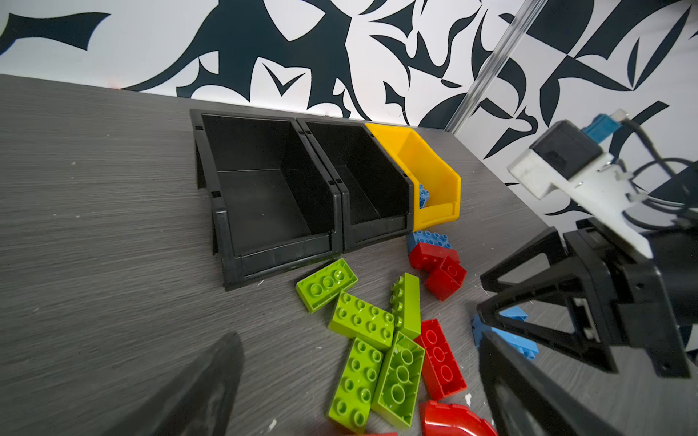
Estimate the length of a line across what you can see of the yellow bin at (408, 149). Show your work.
Physical span ≈ 19.4 cm
Edges: (402, 127), (445, 222)
Apparent span = √((445 - 402)² + (222 - 127)²) = 104 px
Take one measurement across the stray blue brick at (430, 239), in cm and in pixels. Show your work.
Physical span ≈ 6.4 cm
Edges: (407, 243), (447, 237)
Apparent span = √((447 - 407)² + (243 - 237)²) = 40 px
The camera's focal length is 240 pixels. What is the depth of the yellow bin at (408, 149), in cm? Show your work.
Depth = focal length · physical span / apparent span = 240 · 19.4 / 104 = 44.8 cm
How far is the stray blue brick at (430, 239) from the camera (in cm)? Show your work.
Depth = focal length · physical span / apparent span = 240 · 6.4 / 40 = 38.4 cm
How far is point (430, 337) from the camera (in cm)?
26.7
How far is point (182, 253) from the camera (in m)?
0.244
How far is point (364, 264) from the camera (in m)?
0.320
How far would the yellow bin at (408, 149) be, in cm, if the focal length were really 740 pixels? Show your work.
Depth = focal length · physical span / apparent span = 740 · 19.4 / 104 = 138.0 cm
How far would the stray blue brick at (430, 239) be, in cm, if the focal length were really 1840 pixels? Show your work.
Depth = focal length · physical span / apparent span = 1840 · 6.4 / 40 = 294.4 cm
